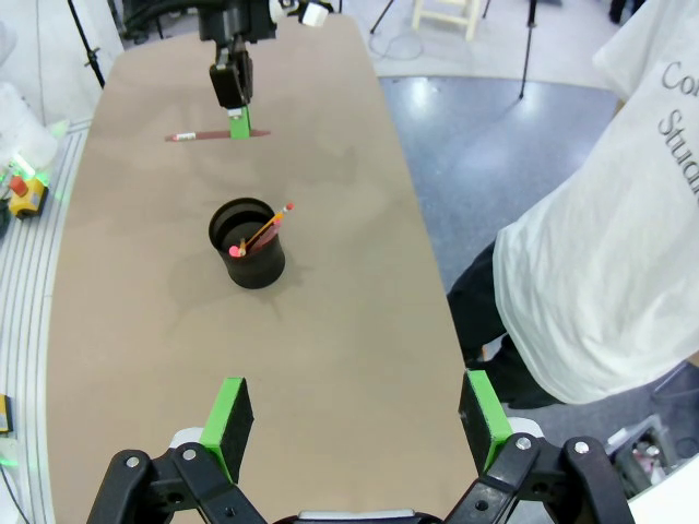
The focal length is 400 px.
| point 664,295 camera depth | 336 millimetres |
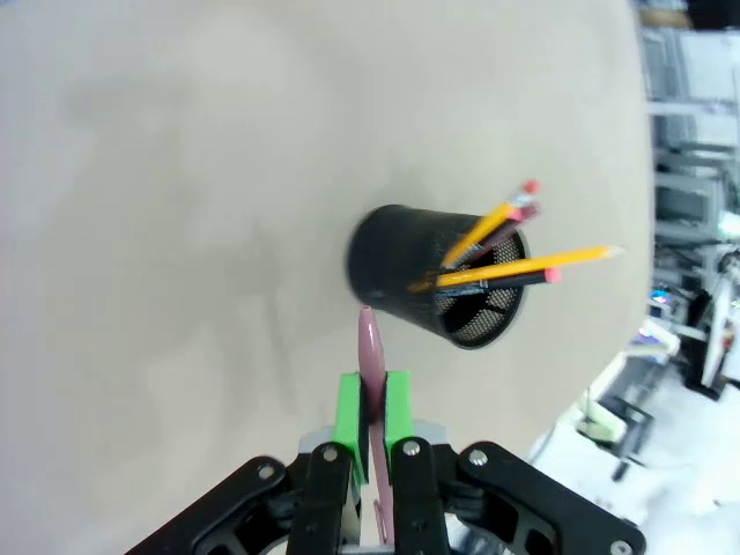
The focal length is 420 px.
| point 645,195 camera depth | 571 millimetres |
